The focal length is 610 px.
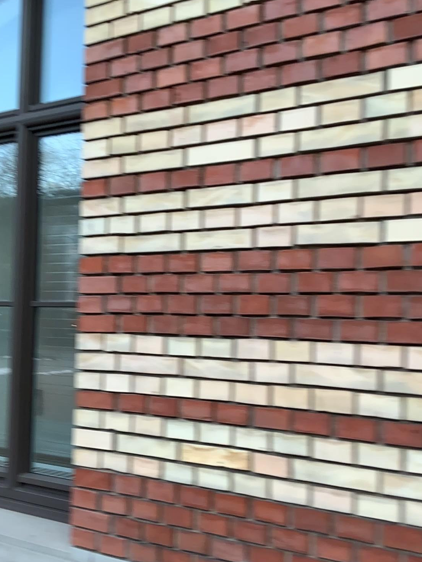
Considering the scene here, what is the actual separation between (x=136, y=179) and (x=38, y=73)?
1077mm

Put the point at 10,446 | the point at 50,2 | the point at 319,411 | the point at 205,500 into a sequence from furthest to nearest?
the point at 50,2 > the point at 10,446 > the point at 205,500 > the point at 319,411

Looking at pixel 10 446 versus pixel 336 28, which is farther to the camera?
pixel 10 446

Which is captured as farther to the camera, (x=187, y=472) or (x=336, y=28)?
(x=187, y=472)

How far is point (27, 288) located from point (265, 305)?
4.14ft

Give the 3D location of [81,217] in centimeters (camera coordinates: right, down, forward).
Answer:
(-47, -23, 222)

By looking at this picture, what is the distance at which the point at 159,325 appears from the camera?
2.04m

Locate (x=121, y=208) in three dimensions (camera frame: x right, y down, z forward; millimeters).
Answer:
(-314, -256, 2149)

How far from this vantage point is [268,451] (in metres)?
1.83

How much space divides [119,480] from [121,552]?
0.24m

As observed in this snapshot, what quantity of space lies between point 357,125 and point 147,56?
2.66 feet

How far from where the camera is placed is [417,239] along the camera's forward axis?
5.45 ft

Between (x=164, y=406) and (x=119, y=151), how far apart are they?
918 mm

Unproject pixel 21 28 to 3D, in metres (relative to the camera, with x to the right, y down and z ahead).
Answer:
(-0.90, -1.21, 2.93)

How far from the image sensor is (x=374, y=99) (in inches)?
68.9

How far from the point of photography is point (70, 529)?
85.7 inches

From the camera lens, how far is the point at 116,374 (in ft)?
6.93

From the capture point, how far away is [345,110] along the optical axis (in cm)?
179

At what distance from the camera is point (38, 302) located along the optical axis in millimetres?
2731

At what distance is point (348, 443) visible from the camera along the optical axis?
1715 mm

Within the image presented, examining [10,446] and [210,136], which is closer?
[210,136]

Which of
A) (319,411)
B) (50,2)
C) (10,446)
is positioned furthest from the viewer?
(50,2)

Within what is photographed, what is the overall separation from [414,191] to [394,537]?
946 mm
